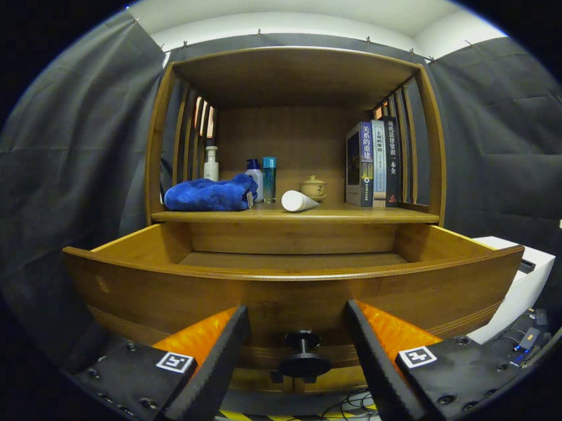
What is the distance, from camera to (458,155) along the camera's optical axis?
1092 millimetres

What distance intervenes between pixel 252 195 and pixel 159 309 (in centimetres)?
37.6

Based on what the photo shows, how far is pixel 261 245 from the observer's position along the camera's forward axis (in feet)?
1.532

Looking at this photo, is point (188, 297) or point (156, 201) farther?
point (156, 201)

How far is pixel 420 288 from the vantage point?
13.6 centimetres

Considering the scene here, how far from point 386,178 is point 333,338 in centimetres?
45.7

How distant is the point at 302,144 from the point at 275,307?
659mm

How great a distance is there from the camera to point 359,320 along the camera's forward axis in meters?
0.107

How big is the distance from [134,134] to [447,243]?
1.499 m

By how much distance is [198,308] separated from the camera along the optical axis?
0.146 meters

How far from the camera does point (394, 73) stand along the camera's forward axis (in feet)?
1.234

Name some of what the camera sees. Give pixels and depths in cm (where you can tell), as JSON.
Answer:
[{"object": "drawer knob", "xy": [303, 356]}, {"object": "yellow-black striped tape", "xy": [237, 416]}, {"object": "pale ceiling", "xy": [290, 2]}, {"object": "blue cloth", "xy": [210, 194], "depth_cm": 39.1}, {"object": "bench", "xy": [329, 213], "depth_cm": 37.2}]

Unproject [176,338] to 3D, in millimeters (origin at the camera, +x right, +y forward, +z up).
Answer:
(-60, 88, -80)

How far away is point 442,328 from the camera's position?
0.139 meters

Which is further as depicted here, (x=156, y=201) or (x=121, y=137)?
(x=121, y=137)

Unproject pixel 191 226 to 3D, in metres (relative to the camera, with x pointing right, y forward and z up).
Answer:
(-0.208, 0.470, -0.041)

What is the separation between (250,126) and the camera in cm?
71.2

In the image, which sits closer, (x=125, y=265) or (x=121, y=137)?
(x=125, y=265)
